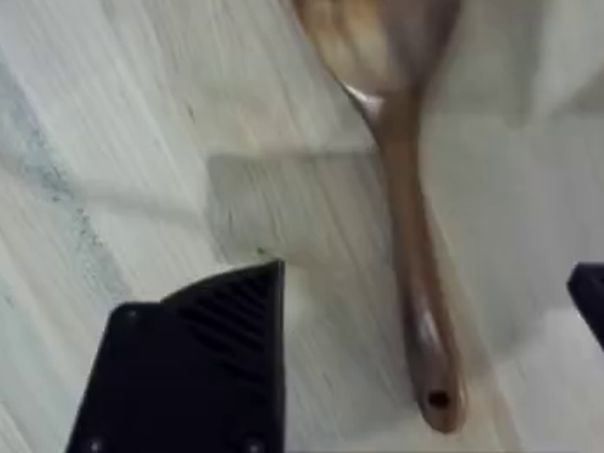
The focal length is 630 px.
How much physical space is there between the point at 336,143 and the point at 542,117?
0.08 metres

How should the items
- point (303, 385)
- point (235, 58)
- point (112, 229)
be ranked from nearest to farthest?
point (235, 58), point (112, 229), point (303, 385)

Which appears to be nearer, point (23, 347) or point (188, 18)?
point (188, 18)

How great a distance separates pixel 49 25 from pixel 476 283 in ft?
0.68

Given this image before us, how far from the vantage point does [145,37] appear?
25.3cm

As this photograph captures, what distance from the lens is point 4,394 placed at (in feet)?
1.00

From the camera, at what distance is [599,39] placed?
0.821ft

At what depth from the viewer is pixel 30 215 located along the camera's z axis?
0.909ft

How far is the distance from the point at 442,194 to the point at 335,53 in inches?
2.99

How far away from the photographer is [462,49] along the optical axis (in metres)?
0.25

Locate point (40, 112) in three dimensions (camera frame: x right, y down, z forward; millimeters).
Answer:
(-109, -48, 263)

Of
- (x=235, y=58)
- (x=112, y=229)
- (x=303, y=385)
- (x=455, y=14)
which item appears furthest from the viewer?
(x=303, y=385)

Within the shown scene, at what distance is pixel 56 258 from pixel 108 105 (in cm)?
7.5

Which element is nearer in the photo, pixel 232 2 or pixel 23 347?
pixel 232 2

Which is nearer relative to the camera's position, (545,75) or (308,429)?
(545,75)

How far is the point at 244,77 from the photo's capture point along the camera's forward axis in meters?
0.26

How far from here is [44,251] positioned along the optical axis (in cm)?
28.2

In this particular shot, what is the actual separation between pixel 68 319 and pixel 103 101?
0.10 metres

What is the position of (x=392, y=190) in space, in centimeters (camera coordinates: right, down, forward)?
(3.7, -1.5, 25.9)

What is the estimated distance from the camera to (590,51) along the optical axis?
252 millimetres

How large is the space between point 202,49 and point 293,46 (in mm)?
36

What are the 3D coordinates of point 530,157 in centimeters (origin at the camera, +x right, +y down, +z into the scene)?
(9.4, -2.8, 26.4)

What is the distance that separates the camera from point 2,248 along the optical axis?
0.28 m
